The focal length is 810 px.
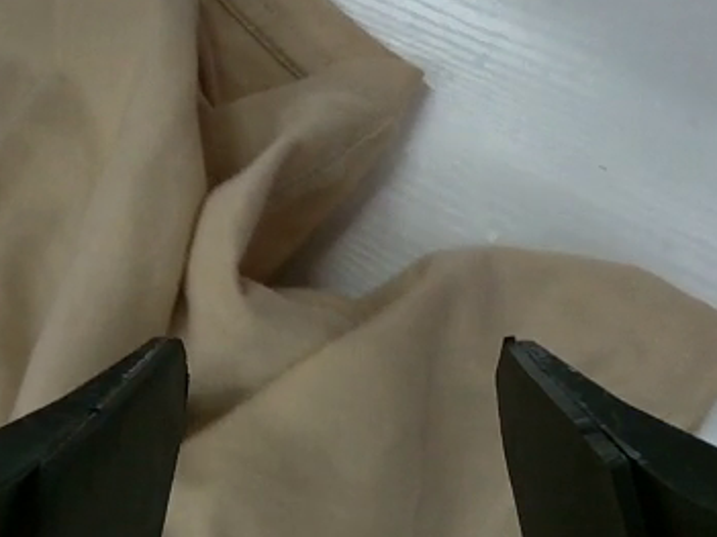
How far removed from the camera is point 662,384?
218 mm

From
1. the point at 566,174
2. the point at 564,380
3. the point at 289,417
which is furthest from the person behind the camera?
the point at 566,174

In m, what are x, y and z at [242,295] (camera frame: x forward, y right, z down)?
(0.213, -0.031, 0.007)

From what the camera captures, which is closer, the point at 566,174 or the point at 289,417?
the point at 289,417

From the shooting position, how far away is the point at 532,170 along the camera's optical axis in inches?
9.23

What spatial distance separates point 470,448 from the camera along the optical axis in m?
0.222

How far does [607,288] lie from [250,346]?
0.097 meters

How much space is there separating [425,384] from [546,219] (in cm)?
6.2

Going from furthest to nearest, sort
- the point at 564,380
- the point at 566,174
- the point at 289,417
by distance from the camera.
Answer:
the point at 566,174 → the point at 289,417 → the point at 564,380

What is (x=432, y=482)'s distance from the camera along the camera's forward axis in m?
0.222

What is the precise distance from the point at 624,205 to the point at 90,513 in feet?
0.580

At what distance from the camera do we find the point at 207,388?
211 millimetres

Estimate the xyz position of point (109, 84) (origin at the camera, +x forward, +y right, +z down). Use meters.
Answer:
(0.231, -0.073, -0.054)

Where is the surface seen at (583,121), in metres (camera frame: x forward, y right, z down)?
(0.232, 0.065, -0.042)

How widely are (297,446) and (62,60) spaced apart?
13.1 cm

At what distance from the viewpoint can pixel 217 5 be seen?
24.6 cm

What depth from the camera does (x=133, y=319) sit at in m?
0.217

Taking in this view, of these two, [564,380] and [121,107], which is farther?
[121,107]

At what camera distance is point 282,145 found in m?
0.217

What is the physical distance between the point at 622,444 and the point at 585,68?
162 millimetres

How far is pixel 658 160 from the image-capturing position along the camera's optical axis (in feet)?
0.749

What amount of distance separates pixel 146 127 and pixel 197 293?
0.051 meters

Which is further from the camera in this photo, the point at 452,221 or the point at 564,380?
the point at 452,221
